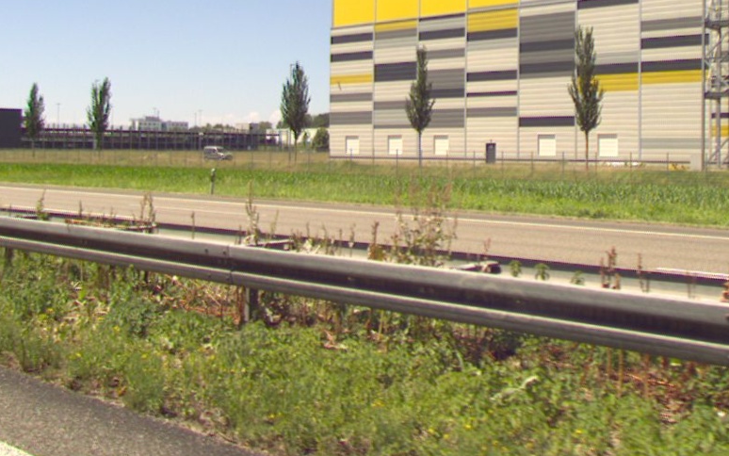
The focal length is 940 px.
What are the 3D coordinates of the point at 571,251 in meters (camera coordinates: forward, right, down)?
(14.85, 3.26, 0.33)

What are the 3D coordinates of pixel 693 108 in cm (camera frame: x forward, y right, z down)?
(7869, 2795, -992)

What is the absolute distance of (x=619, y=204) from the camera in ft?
103

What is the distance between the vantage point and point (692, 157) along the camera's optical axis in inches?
2669

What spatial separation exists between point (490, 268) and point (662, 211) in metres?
17.4

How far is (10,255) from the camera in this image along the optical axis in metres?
11.2

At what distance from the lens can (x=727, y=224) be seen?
24.5 metres

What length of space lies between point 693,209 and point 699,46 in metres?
54.2

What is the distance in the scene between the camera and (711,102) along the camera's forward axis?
3055 inches

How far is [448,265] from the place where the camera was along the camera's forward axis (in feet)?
40.5

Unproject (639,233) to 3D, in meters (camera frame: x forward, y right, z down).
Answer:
(20.62, 6.04, 0.07)

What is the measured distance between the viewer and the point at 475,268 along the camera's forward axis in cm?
1195

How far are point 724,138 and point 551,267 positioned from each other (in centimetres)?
7094

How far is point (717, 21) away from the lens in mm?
73219

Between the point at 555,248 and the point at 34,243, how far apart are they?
353 inches

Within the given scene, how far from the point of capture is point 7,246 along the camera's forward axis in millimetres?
9326
